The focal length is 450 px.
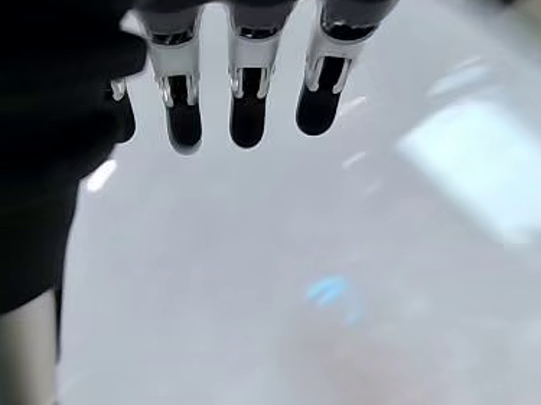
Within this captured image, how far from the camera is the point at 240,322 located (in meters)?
0.433

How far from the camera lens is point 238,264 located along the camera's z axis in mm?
446

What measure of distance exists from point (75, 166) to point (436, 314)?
385mm

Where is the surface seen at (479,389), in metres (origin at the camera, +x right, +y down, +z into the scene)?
(0.161, 0.147, 0.372)

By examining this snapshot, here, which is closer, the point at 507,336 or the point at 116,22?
the point at 116,22

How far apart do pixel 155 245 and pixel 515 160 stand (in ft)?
1.116

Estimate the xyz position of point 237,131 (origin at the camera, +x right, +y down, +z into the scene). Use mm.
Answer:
(-16, -32, 210)

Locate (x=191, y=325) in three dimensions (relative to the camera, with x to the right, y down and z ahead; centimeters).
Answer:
(-7.9, 12.2, 44.0)

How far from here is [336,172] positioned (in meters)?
0.456

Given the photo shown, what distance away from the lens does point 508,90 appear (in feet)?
1.501

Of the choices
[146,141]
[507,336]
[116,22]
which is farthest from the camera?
[146,141]

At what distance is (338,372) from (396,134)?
0.746 feet

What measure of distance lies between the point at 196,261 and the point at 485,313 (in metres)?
0.255

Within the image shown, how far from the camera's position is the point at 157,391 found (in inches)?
16.79

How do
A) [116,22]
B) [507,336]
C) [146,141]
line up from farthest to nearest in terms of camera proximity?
[146,141], [507,336], [116,22]

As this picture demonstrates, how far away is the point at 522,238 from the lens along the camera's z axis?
0.397 meters

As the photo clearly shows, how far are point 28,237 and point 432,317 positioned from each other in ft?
1.276

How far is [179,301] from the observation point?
448 millimetres

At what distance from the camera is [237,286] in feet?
1.446

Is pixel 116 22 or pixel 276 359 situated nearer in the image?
pixel 116 22

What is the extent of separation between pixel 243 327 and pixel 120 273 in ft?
0.482

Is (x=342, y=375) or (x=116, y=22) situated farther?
(x=342, y=375)

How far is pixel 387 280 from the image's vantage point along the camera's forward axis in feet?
1.362
